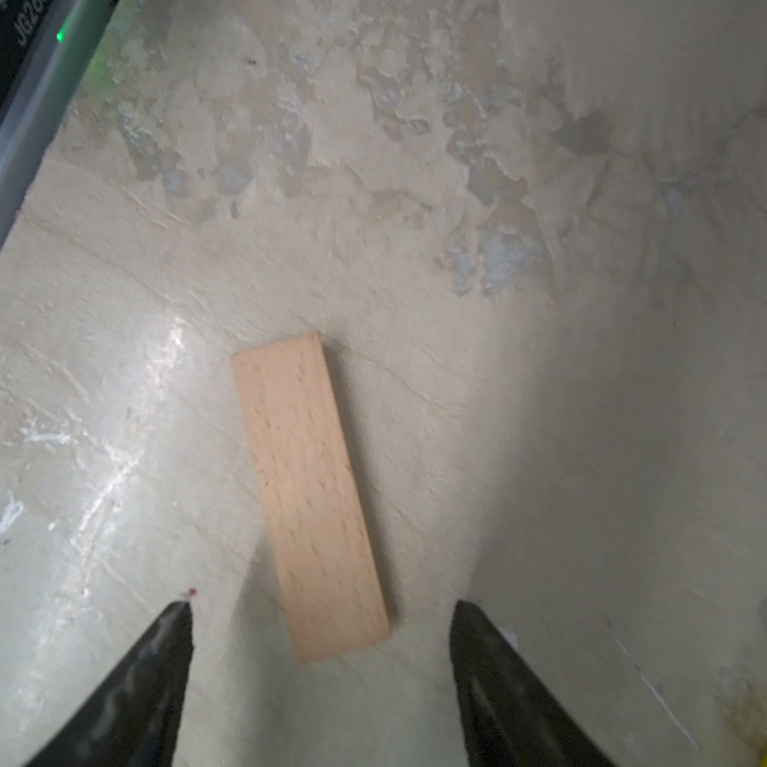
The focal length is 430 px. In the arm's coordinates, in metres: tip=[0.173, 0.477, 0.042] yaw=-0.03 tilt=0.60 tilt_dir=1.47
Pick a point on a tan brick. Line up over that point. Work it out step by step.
Tan brick: at (312, 491)
Where the gripper would land: (313, 600)
Offset right in the image ~ -0.001 m
Offset up in the image ~ 0.025 m
Image right, in the arm's axes = (cos(yaw), sin(yaw)) = (cos(-0.03), sin(-0.03)) = (1.000, -0.030)
Image up, in the arm's axes = (-sin(yaw), cos(yaw)) = (0.030, 1.000)
Move = offset right * image right + offset up * image up = -0.001 * (1.000, -0.030) + 0.025 * (0.030, 1.000) = (0.000, 0.025) m
New position = tip + move = (0.173, 0.477) + (0.000, 0.025) = (0.173, 0.502) m
Length of the move = sqrt(0.000**2 + 0.025**2) = 0.025 m
Already lined up (within 0.02 m)? 0.025 >= 0.02, so no
